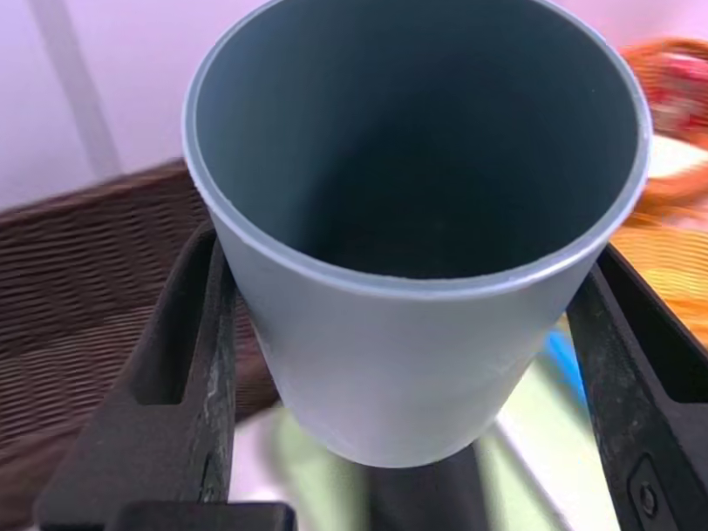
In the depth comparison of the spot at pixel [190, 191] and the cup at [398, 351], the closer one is the cup at [398, 351].
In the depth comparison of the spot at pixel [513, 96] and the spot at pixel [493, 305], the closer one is the spot at pixel [493, 305].
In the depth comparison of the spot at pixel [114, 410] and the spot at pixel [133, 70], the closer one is the spot at pixel [114, 410].
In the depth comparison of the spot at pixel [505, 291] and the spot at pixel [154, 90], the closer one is the spot at pixel [505, 291].
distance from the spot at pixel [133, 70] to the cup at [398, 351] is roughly 348 mm
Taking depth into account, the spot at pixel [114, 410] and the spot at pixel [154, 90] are 343 mm apart.
